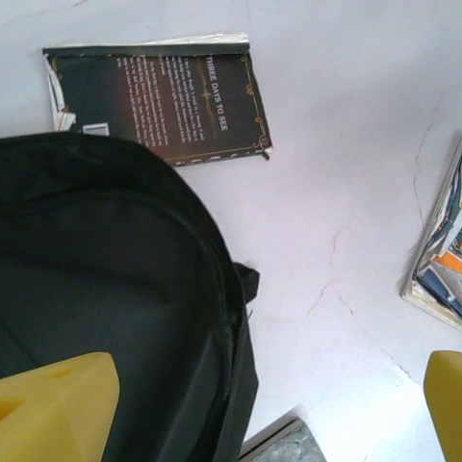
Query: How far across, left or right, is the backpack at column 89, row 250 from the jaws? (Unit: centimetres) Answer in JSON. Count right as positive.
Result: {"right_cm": -15.7}
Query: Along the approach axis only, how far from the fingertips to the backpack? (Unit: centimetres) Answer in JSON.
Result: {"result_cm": 21.5}
